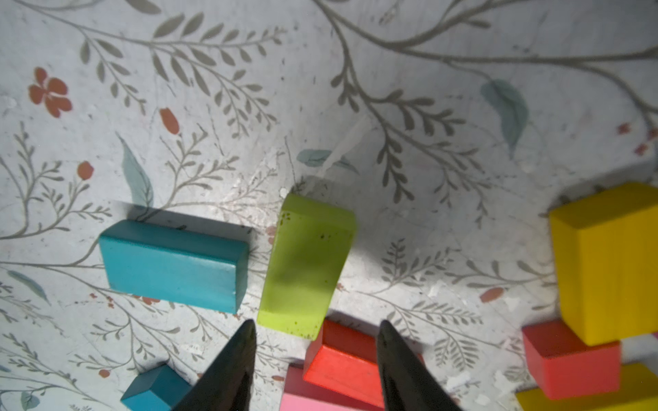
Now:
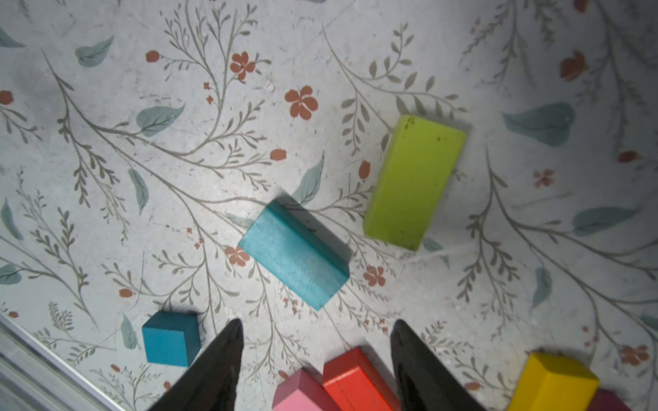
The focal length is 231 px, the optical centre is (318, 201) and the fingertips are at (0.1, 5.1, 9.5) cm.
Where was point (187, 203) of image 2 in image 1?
[69, 272]
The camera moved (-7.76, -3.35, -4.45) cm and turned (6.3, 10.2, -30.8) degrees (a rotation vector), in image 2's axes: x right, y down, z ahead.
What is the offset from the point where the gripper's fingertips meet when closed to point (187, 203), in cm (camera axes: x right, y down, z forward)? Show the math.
Match in image 1: (69, 272)
Lens distortion: small
Corrected for the turn = (69, 272) rotated by (-6.3, -10.2, 30.8) degrees = (-54, 131)
Parallax in x = -54 - 187 = -241 px
Pixels from centre = -54 - 318 = -372 px
Depth = (focal length · move right - pixels from centre · move ahead) / parallax = (231 · (-7.76) - (-372) · (-4.45)) / (-241) = (-1792.56 - 1655.4) / (-241) = -3447.96 / (-241) = 14.3 cm
Right of the camera = (x - centre x) · depth / focal length = (187 - 318) · 14.3 / 231 = -8.1 cm
Down from the camera = (y - centre y) · depth / focal length = (203 - 201) · 14.3 / 231 = 0.1 cm
From the fingertips = (right, down, depth) - fingertips = (-8.1, 0.1, 14.3) - (0.1, 5.1, 9.5) = (-8.2, -5.0, 4.8) cm
Would the fingertips close on that exact spot? no
